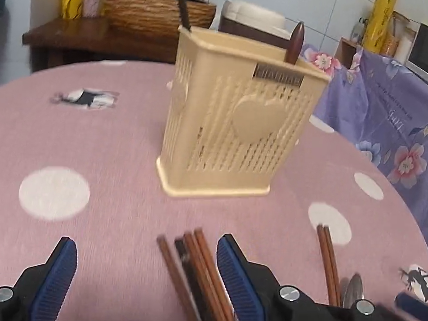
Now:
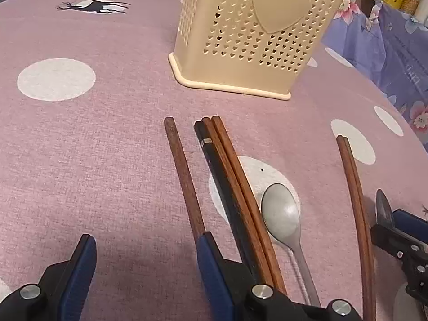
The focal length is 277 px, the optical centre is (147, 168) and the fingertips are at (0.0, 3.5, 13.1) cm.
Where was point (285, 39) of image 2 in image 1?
[263, 145]
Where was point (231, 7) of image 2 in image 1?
[211, 127]
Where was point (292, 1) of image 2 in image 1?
[269, 113]
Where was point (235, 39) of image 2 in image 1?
[216, 153]
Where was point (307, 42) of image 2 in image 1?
[284, 143]
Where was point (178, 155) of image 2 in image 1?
[165, 273]
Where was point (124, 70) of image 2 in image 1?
[115, 181]
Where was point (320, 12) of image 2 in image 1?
[296, 116]
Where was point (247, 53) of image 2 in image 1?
[228, 162]
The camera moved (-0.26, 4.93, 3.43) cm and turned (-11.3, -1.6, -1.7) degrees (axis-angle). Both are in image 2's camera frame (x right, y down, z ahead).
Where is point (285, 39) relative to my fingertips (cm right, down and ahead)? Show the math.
In image 1: (263, 145)
Lens distortion: too large to triangulate
Depth by eye ≈ 21.1 cm
Right of the camera ≈ 12.8 cm
Down from the camera ≈ -11.9 cm
From the fingertips = (right, down, depth) - fingertips = (12.8, -11.9, 21.1) - (0.0, 3.5, 13.1) = (12.8, -15.4, 8.0) cm
Between the fingers? no
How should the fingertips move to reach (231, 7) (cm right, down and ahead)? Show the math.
In image 1: (211, 127)
Lens distortion: too large to triangulate
Depth by eye ≈ 18.3 cm
Right of the camera ≈ 6.6 cm
Down from the camera ≈ -12.7 cm
From the fingertips = (right, down, depth) - fingertips = (6.6, -12.7, 18.3) - (0.0, 3.5, 13.1) = (6.6, -16.2, 5.2) cm
Between the fingers? no
